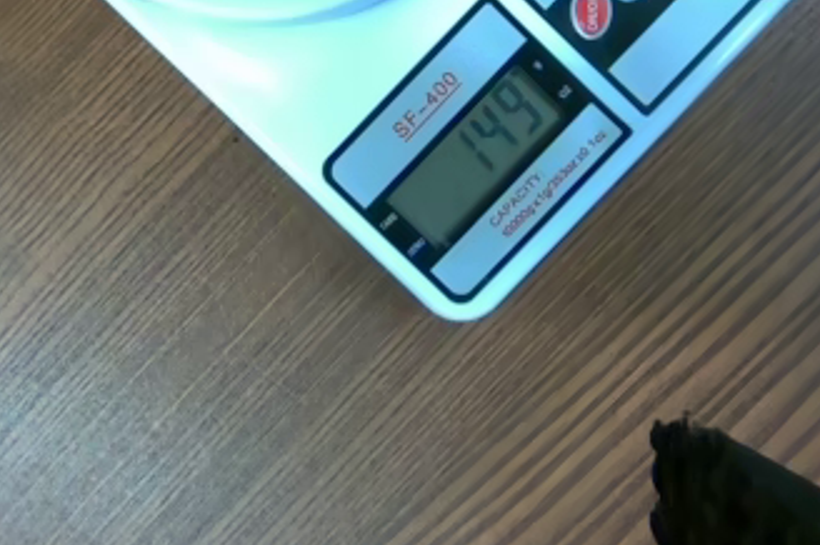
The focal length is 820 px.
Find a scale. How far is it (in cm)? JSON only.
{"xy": [456, 108], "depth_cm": 22.3}
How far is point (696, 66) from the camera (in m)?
0.221
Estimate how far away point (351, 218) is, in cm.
22.5
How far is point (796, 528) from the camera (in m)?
0.073
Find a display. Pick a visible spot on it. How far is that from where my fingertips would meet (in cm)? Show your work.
Where the fingertips would meet: at (287, 462), depth ≈ 9.5 cm
Display: at (511, 121), depth ≈ 22.3 cm
Ahead = object depth - fingertip depth = 22.3 - 9.5 = 12.8 cm
Right of the fingertips ≈ 6.0 cm
Down from the fingertips ≈ -4.8 cm
Total distance = √(ahead² + right² + down²) = √(12.8² + 6.0² + (-4.8)²) = 14.9 cm
